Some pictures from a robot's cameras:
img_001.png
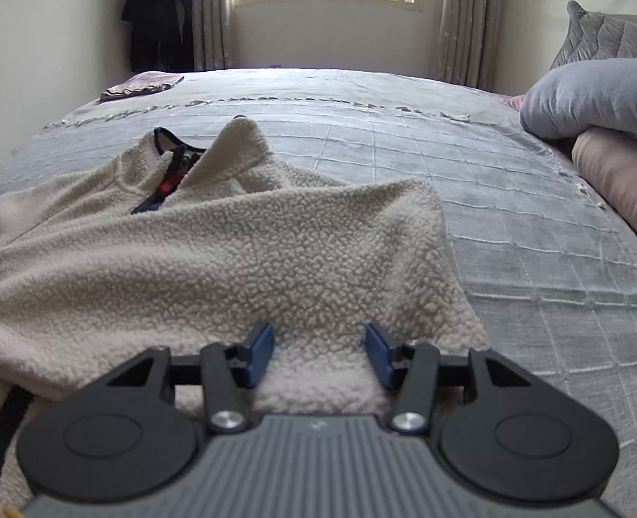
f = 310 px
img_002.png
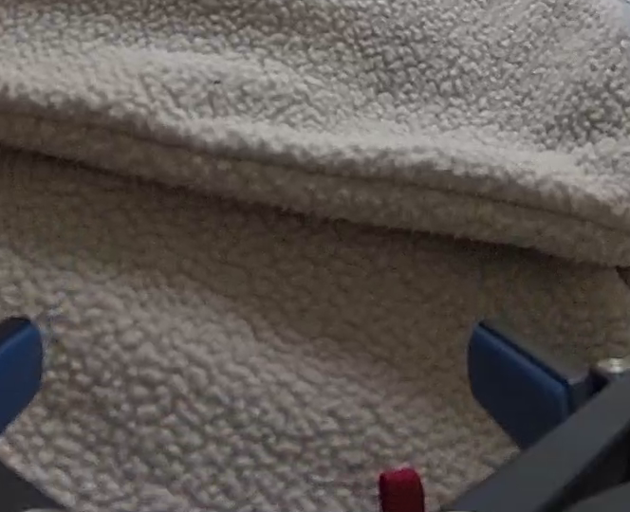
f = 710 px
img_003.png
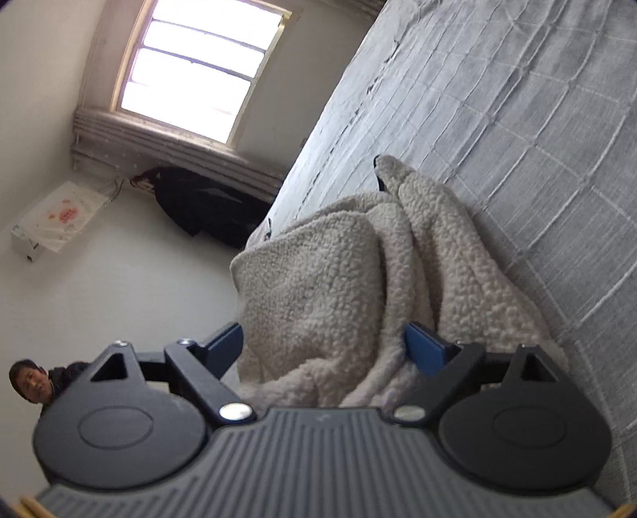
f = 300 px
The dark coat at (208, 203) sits 2348 millimeters from the camera.
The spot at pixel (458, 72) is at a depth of 321 millimeters.
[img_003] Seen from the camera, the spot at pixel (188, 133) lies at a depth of 2283 millimeters.
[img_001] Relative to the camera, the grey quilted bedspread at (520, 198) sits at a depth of 333 millimeters.
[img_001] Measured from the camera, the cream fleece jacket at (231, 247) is 193 millimeters away.
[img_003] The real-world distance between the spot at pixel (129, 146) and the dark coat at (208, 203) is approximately 973 millimeters.
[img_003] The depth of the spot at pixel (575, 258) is 132 millimeters.
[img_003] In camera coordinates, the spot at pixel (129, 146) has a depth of 2116 millimeters.
